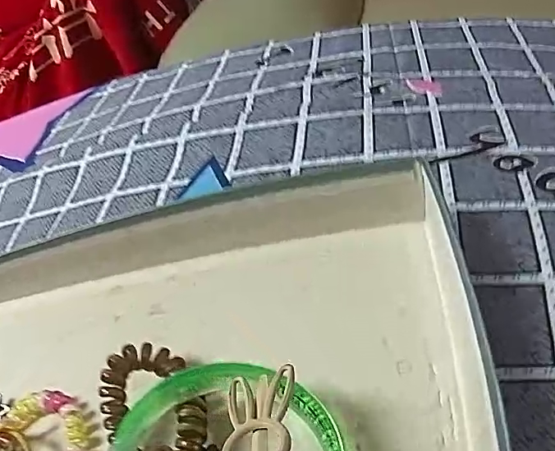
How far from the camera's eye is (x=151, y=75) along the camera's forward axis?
436mm

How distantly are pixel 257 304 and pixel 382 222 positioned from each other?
0.065 m

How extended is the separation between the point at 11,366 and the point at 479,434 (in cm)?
21.7

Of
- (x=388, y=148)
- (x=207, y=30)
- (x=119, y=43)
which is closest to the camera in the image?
(x=388, y=148)

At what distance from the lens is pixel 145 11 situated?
2.507 ft

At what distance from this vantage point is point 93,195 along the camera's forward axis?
0.313 metres

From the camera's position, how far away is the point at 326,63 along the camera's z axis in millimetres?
353

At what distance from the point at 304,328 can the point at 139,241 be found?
3.55 inches

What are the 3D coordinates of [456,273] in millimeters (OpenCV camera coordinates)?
(60, 14, 162)

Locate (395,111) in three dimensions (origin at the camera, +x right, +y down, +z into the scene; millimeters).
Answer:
(68, -69, 288)

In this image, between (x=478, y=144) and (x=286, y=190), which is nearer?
(x=286, y=190)

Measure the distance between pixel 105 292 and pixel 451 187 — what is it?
0.177 metres

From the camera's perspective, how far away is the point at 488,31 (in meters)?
0.344

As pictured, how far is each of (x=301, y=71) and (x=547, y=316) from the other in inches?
9.59

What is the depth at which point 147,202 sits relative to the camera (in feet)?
0.948

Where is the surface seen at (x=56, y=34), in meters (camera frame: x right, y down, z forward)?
(-0.366, -0.352, 0.779)

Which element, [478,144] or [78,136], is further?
[78,136]

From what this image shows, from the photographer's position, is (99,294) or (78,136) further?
(78,136)

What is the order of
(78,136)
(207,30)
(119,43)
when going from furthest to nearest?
(119,43), (207,30), (78,136)

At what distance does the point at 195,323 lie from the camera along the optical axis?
0.210 meters

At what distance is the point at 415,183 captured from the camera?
0.668 feet

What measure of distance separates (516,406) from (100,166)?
0.964 feet

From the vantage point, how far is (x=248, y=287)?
0.217 m
